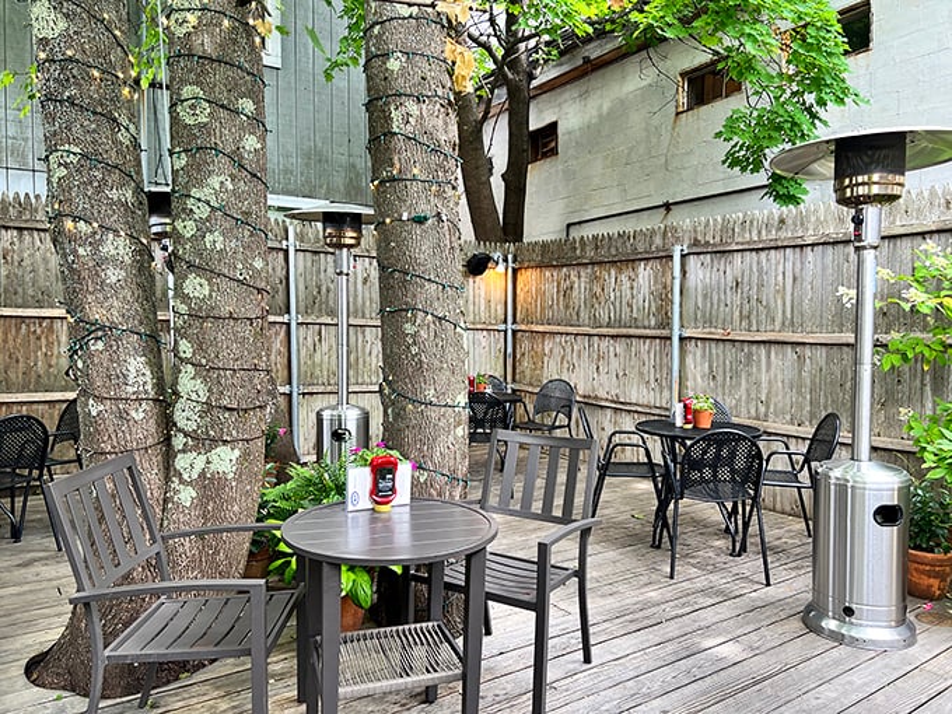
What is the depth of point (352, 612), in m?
2.689
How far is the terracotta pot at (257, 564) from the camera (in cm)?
318.4
